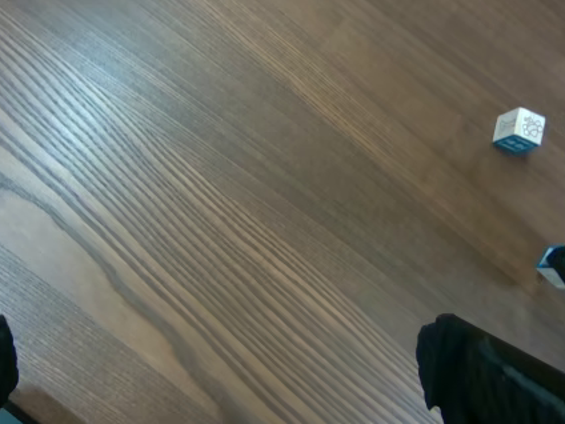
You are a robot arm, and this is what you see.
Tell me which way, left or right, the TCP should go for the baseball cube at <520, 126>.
right
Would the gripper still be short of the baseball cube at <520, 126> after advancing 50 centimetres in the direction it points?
no
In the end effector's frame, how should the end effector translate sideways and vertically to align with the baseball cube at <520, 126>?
right 28.7 centimetres, down 5.9 centimetres
